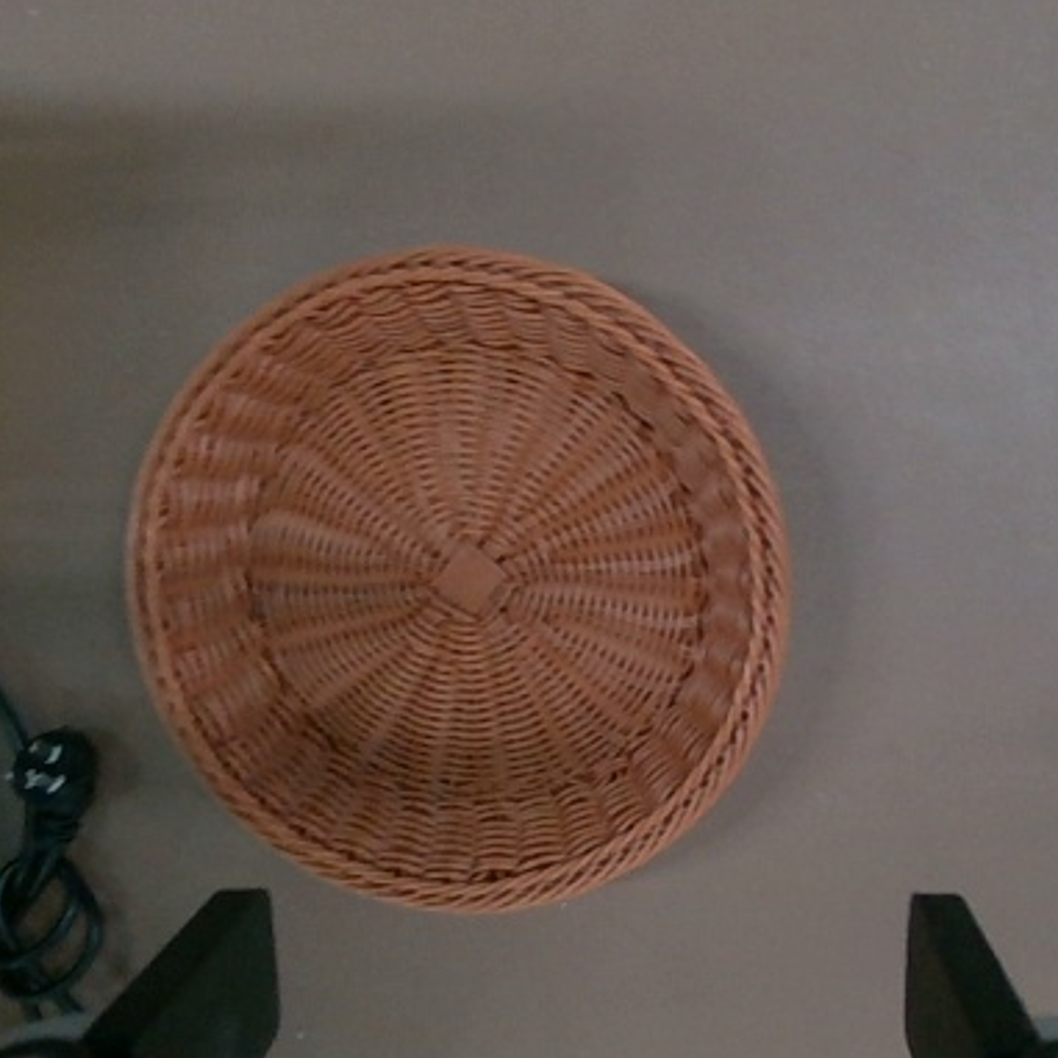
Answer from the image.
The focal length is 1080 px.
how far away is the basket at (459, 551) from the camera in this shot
Looks like 0.507 m.

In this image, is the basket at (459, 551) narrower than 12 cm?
No

